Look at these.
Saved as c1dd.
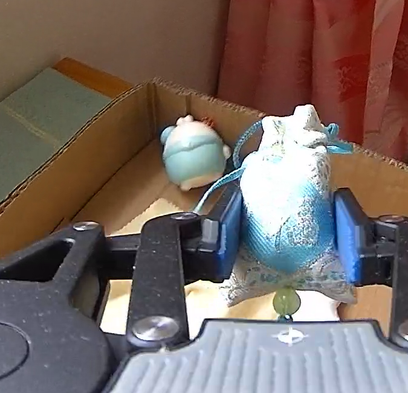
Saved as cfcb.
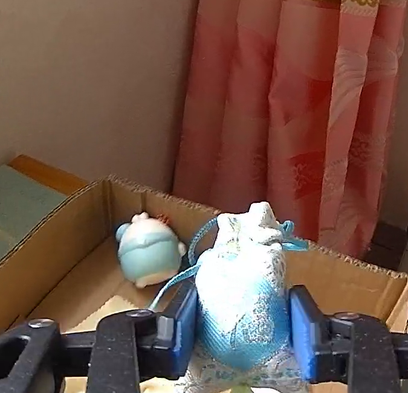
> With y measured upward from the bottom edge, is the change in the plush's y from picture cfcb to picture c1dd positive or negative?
Positive
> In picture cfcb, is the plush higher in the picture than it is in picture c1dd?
No
